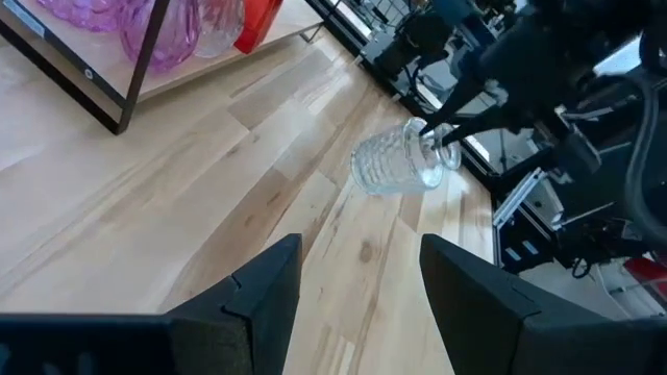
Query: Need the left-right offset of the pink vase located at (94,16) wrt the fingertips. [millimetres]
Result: Left 203 millimetres.
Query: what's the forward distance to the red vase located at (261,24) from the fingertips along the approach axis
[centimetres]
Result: ~31.2 centimetres.
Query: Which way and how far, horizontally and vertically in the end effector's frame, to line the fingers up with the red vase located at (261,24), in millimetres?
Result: Left 93 millimetres, up 101 millimetres.
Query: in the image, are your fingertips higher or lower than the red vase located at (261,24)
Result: Lower.
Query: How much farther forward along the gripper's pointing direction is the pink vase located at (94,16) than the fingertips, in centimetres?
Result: ~20.0 centimetres.
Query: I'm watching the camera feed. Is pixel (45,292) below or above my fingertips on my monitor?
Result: Below.
